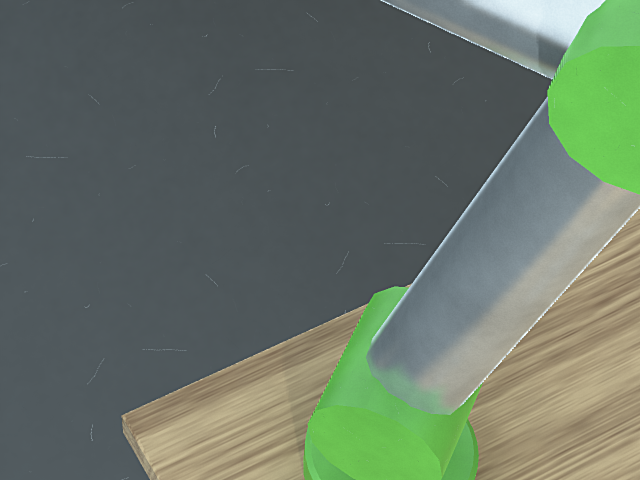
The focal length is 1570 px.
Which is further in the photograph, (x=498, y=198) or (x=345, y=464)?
(x=345, y=464)

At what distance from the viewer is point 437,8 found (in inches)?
30.64

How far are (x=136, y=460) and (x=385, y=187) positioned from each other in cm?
59.3

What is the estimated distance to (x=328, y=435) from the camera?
3.466ft

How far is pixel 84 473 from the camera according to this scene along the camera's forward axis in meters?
2.07

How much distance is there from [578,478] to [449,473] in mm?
109

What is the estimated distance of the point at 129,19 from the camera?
258.2 centimetres

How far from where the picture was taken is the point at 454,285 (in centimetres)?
91.4

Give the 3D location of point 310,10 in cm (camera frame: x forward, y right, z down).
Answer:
(261.6, -1.6, -38.3)

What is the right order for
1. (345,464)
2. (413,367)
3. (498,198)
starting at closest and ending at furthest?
(498,198) → (413,367) → (345,464)

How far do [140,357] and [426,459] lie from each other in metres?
1.20

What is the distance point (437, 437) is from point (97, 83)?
1577mm

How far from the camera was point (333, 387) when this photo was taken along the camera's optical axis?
3.423ft

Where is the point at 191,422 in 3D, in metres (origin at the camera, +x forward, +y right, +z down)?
(1.183, -0.097, 0.138)

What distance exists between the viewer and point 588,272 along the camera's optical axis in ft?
4.22

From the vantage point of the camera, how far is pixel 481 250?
880 mm

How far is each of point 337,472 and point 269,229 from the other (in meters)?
1.23

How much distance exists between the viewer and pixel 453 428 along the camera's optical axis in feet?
3.41

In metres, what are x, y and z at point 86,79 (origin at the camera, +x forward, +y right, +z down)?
(2.496, -0.372, -0.256)

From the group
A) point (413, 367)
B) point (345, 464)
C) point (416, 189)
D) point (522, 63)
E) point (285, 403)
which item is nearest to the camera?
point (522, 63)

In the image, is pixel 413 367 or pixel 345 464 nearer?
pixel 413 367

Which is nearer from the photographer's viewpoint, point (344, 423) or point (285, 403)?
point (344, 423)

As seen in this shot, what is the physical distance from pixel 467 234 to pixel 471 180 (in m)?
1.53
